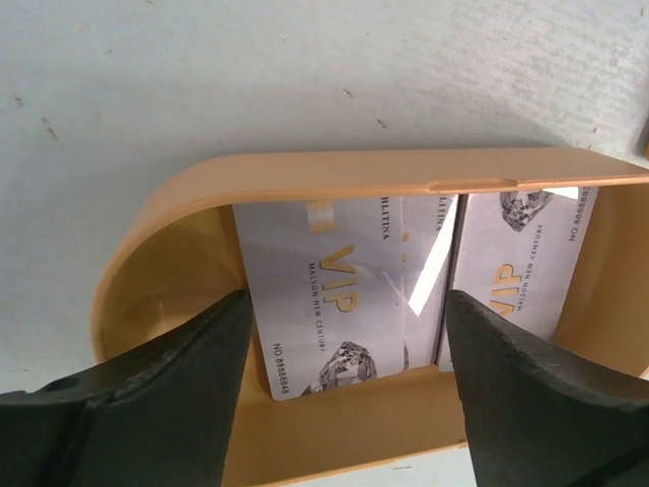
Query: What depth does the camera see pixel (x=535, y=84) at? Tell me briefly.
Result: Pixel (x=535, y=84) appears at a camera distance of 14.6cm.
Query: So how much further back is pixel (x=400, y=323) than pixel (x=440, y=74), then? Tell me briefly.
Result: The depth of pixel (x=400, y=323) exceeds that of pixel (x=440, y=74) by 2.2cm.
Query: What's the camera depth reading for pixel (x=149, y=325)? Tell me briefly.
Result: Looking through the camera, pixel (x=149, y=325) is about 14.0cm away.
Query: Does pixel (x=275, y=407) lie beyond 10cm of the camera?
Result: yep
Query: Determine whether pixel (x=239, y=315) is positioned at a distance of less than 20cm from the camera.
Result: yep
